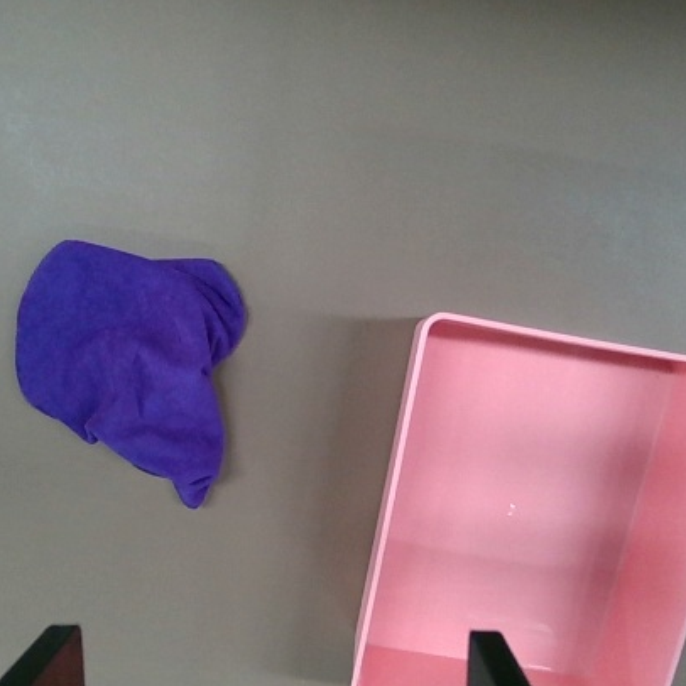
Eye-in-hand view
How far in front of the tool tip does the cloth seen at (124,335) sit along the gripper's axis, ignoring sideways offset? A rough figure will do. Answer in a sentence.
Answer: The approach-axis offset between the TCP and the cloth seen at (124,335) is 38 cm.
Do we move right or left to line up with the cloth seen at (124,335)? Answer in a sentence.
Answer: To line up with the cloth seen at (124,335), the gripper must shift left.
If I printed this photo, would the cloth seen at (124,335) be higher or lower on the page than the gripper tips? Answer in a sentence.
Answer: The cloth seen at (124,335) is higher in the photo.
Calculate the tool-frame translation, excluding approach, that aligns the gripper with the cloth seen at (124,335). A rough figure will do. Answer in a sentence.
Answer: The in-plane displacement from the gripper axis to the cloth seen at (124,335) amounts to 15 cm to the left and 7 cm up.
